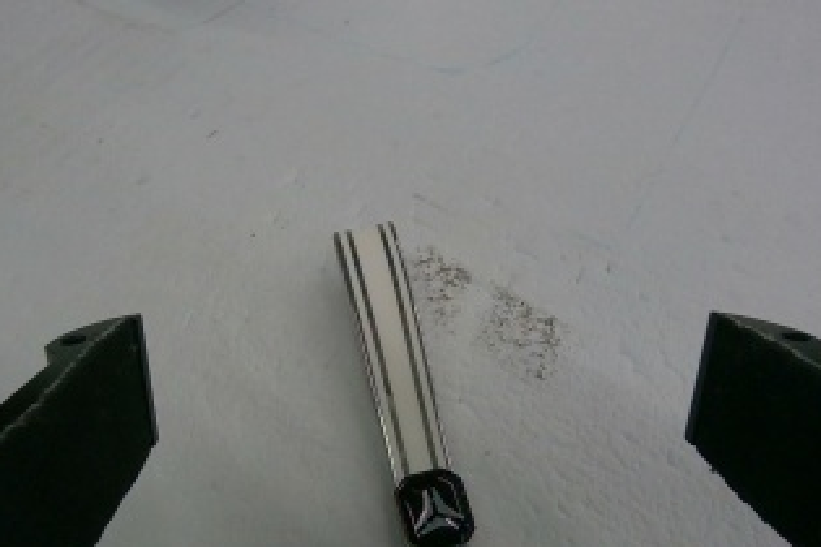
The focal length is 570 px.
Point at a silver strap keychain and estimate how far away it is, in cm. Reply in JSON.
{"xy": [431, 493], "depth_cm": 12.7}
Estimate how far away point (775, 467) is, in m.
0.08
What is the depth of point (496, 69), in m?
0.23
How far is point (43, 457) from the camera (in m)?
0.07
